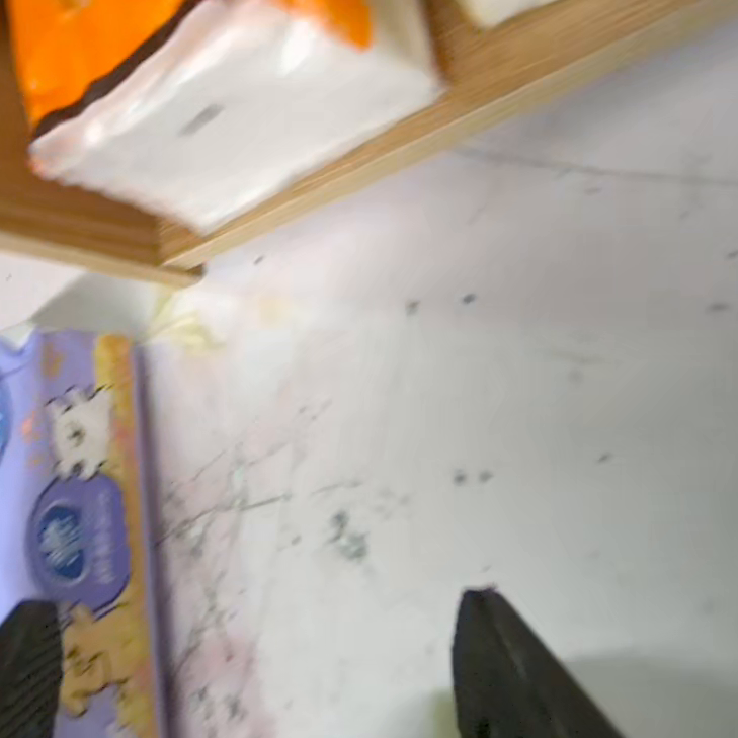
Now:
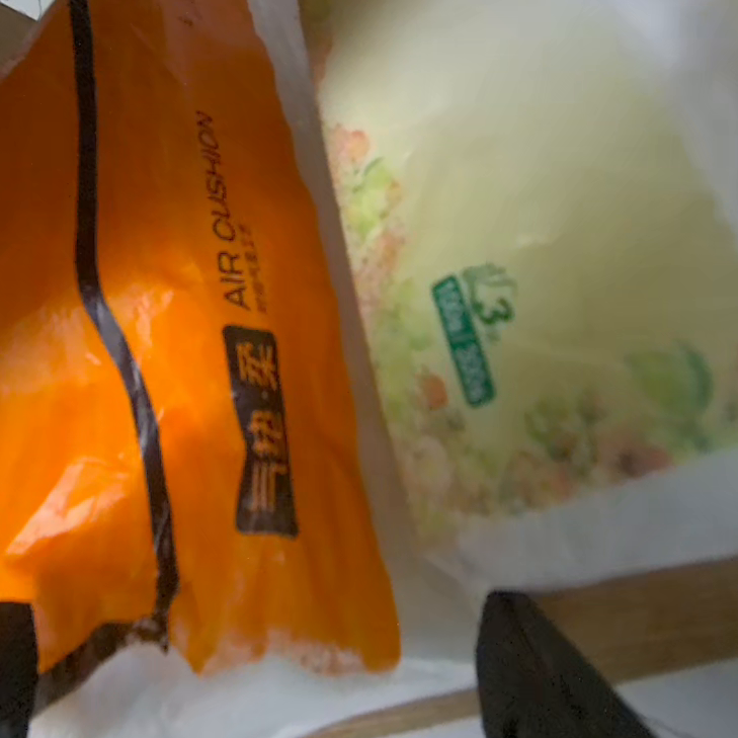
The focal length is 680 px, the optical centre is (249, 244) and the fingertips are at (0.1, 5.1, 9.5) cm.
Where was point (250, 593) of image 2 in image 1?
out of view
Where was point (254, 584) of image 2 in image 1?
out of view
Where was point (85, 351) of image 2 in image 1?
out of view
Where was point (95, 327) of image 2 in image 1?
out of view
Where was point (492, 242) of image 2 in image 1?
out of view
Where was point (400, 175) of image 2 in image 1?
out of view
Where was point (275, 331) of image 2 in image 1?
out of view
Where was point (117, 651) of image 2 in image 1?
[199, 4]
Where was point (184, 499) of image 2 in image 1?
out of view
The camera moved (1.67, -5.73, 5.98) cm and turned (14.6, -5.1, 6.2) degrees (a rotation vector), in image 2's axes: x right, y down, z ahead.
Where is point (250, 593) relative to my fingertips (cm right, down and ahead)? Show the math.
Match in image 1: out of view, so can't triangulate
Estimated depth ≈ 8.4 cm
Right of the camera ≈ 0.0 cm
Down from the camera ≈ 4.0 cm
From the fingertips = (right, down, depth) - fingertips = (0.0, 4.0, 8.4) - (0.1, 5.1, 9.5) = (-0.1, -1.1, -1.1) cm
Between the fingers? maybe
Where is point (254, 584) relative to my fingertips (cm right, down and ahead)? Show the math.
Match in image 1: out of view, so can't triangulate
Estimated depth ≈ 8.5 cm
Right of the camera ≈ 0.1 cm
Down from the camera ≈ 4.0 cm
From the fingertips = (right, down, depth) - fingertips = (0.1, 4.0, 8.5) - (0.1, 5.1, 9.5) = (0.0, -1.1, -1.0) cm
Between the fingers? maybe
